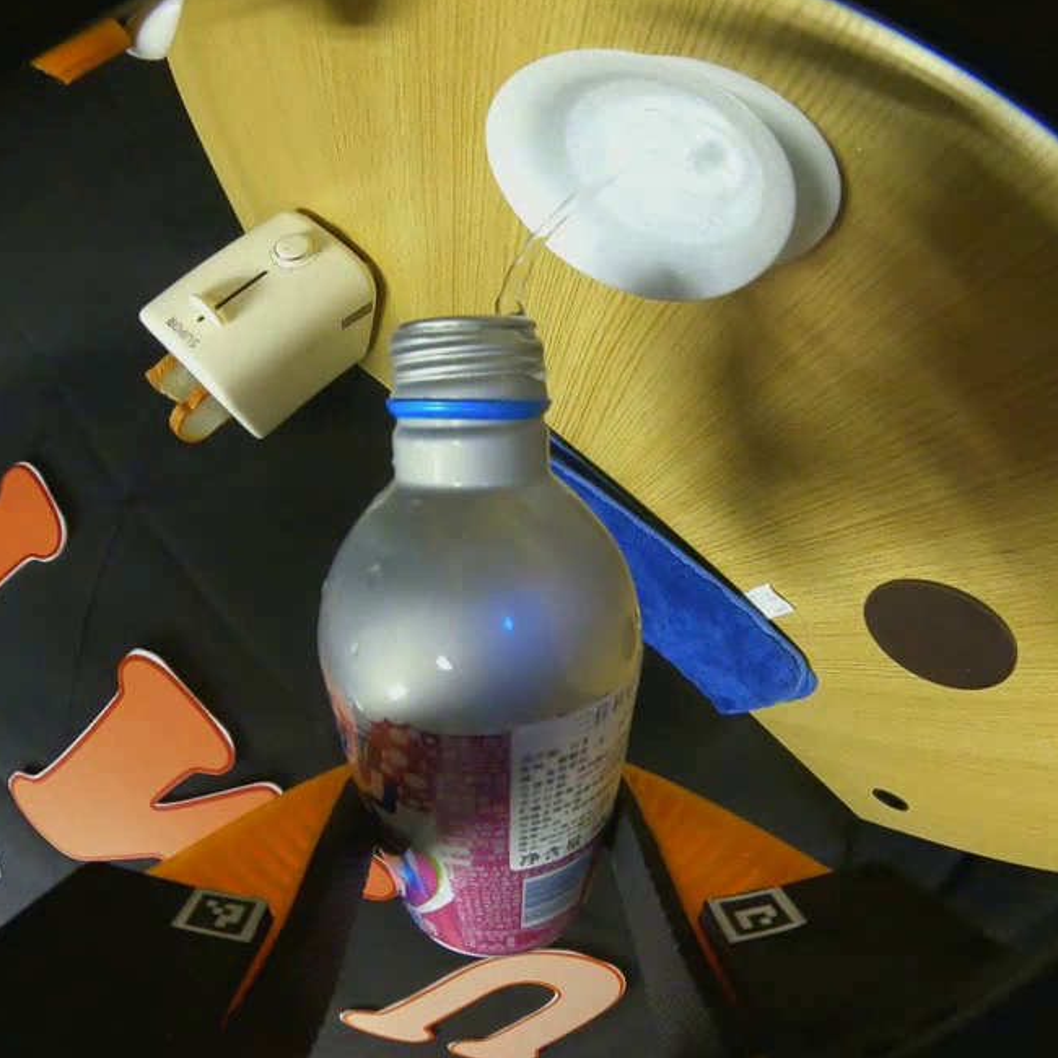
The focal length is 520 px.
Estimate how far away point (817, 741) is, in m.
0.45
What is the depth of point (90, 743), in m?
0.39
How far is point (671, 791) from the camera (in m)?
0.12
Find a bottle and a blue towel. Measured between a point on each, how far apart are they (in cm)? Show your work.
Bottle: pixel (477, 638), depth ≈ 7.8 cm
Blue towel: pixel (708, 630), depth ≈ 39.9 cm
Difference in the image plane ≈ 19.3 cm
Depth difference = 39.9 − 7.8 = 32.1 cm
Total distance = √(difference in the image plane² + depth difference²) = √(19.3² + 32.1²) = 37.5 cm
